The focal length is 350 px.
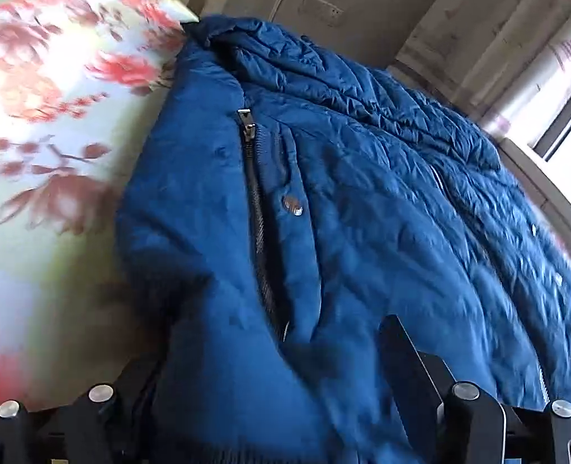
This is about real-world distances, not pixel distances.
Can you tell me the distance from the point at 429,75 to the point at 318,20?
0.483m

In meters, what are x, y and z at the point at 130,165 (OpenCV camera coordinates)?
(-0.095, -0.041, 0.194)

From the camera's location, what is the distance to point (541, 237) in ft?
1.283

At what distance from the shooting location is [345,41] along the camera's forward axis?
4.055ft

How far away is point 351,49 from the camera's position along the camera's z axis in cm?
126.1

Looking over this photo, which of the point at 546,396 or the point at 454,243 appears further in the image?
the point at 454,243

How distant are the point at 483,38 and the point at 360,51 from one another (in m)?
0.546

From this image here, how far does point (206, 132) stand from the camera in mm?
219

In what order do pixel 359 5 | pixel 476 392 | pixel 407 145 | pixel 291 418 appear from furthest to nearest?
pixel 359 5 → pixel 407 145 → pixel 291 418 → pixel 476 392

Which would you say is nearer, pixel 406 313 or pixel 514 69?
pixel 406 313

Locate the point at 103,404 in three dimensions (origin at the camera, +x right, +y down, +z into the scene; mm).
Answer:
(-44, 41, 67)

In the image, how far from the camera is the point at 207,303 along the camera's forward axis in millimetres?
118

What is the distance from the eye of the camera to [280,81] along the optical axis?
1.078 ft

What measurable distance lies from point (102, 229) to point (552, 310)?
35.4 centimetres

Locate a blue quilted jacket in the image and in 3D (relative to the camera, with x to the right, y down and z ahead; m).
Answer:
(348, 216), at (0.040, -0.010, 0.216)

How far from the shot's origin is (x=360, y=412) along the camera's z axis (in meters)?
0.118

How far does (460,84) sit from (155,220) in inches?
41.49

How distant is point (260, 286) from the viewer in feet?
0.515
